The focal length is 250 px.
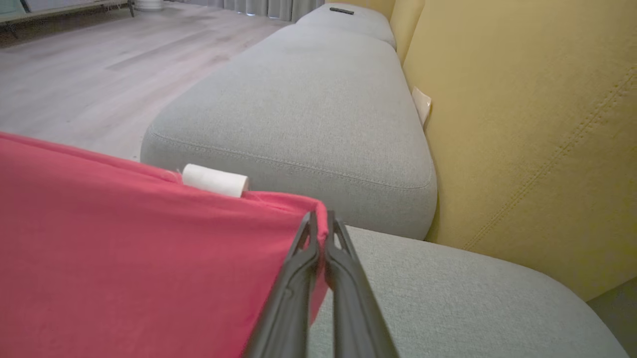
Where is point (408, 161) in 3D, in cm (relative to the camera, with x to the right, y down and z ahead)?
(16.2, -6.7, 44.4)

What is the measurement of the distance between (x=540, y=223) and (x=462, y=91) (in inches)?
11.90

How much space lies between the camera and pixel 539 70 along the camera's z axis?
11.74 inches

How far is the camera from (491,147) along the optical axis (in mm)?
361

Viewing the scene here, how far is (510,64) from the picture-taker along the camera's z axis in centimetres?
35.7

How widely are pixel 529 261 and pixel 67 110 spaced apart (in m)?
1.599

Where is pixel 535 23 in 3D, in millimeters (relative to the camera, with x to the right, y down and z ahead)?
(302, -245, 323)

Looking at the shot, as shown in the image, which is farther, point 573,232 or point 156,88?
point 156,88

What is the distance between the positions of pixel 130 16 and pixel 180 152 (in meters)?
2.862

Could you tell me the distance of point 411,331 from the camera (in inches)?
7.87

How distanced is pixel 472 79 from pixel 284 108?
0.365 metres

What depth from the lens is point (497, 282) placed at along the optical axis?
0.267 meters

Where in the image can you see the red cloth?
(149, 258)

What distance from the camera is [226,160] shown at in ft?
1.342

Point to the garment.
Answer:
(214, 180)

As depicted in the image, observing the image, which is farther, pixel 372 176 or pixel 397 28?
pixel 397 28

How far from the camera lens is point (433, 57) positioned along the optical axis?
29.16 inches

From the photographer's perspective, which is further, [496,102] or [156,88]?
[156,88]

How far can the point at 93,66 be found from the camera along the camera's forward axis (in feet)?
4.359
